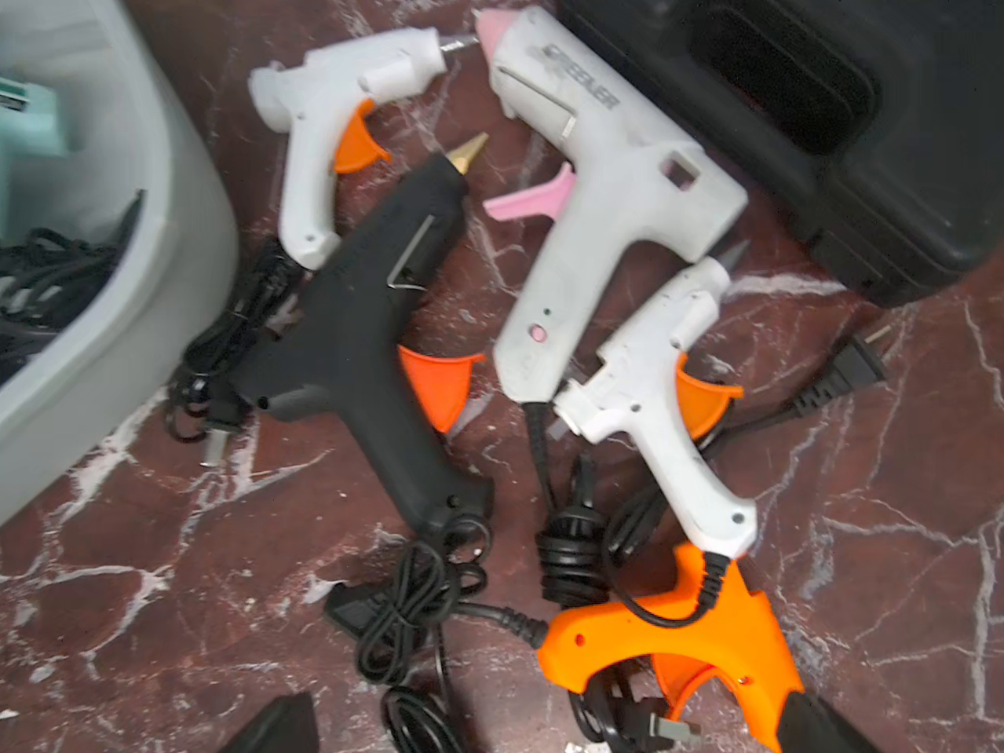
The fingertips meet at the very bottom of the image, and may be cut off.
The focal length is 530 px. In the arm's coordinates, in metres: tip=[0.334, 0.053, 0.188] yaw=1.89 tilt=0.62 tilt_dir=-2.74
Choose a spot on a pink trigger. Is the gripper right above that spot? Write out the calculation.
Pink trigger: pixel (538, 199)
Where the gripper would land: (564, 591)
Gap right in the image: about -0.012 m
Gap up in the image: about 0.179 m
Image right, in the arm's axes = (cos(yaw), sin(yaw)) = (cos(1.89), sin(1.89)) = (-0.314, 0.949)
Image up, in the arm's axes = (-sin(yaw), cos(yaw)) = (-0.949, -0.314)
Move = gap right * image right + gap up * image up = -0.012 * (-0.314, 0.949) + 0.179 * (-0.949, -0.314) = (-0.166, -0.068) m
Target = tip + move = (0.334, 0.053) + (-0.166, -0.068) = (0.168, -0.015) m
Length of the move = sqrt((-0.166)^2 + (-0.068)^2) = 0.179 m
Lined up (within 0.02 m)? 0.179 >= 0.02, so no
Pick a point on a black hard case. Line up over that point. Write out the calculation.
Black hard case: pixel (863, 79)
Where the gripper would land: (564, 591)
Gap right in the image: about 0.128 m
Gap up in the image: about 0.203 m
Image right, in the arm's axes = (cos(yaw), sin(yaw)) = (cos(1.89), sin(1.89)) = (-0.314, 0.949)
Image up, in the arm's axes = (-sin(yaw), cos(yaw)) = (-0.949, -0.314)
Move = gap right * image right + gap up * image up = 0.128 * (-0.314, 0.949) + 0.203 * (-0.949, -0.314) = (-0.233, 0.058) m
Target = tip + move = (0.334, 0.053) + (-0.233, 0.058) = (0.101, 0.111) m
Length of the move = sqrt((-0.233)^2 + 0.058^2) = 0.240 m
Already lined up (within 0.02 m)? 0.240 >= 0.02, so no
